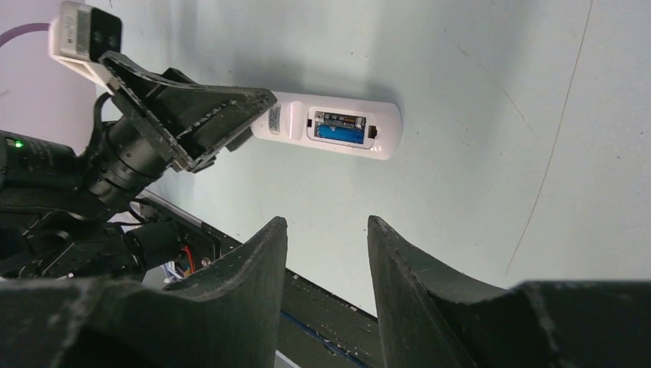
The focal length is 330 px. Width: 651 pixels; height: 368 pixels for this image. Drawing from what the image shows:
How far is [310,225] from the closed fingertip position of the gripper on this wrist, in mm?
202

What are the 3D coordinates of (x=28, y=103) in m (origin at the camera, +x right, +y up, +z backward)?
(-0.513, 0.139, -0.558)

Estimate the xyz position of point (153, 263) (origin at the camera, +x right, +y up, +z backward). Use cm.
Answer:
(-23.8, -10.7, -44.8)

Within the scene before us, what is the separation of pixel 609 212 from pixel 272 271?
0.697 feet

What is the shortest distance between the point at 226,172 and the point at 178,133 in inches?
6.45

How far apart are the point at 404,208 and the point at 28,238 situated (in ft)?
1.075

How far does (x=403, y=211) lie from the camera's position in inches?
11.11

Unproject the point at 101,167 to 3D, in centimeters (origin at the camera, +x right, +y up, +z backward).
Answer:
(-19.4, 1.5, -28.1)

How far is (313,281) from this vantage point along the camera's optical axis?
1.196 ft

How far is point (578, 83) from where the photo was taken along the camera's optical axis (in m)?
0.196

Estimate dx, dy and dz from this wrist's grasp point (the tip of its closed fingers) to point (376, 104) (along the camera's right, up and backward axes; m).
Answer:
(0.039, 0.082, -0.116)

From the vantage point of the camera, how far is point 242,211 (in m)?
0.411

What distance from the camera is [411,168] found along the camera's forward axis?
0.884 ft

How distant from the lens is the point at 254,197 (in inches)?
15.45

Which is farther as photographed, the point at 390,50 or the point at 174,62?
the point at 174,62

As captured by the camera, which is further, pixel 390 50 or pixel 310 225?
pixel 310 225

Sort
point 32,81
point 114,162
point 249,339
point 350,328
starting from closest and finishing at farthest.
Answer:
point 249,339
point 114,162
point 350,328
point 32,81

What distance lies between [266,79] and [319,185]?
12.4cm

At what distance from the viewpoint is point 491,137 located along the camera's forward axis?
230 millimetres

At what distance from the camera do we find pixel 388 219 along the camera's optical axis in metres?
0.292

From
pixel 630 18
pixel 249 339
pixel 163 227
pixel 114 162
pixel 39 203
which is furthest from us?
pixel 163 227

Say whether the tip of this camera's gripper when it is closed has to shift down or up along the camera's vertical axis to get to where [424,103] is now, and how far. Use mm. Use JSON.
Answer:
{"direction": "up", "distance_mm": 80}

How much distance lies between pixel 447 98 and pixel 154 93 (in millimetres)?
218

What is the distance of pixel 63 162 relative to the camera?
259mm

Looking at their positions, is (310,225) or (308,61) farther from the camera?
(310,225)

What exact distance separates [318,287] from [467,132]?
22.4 centimetres

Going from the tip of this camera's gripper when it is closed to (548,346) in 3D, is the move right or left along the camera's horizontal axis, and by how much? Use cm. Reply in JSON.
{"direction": "right", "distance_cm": 2.3}
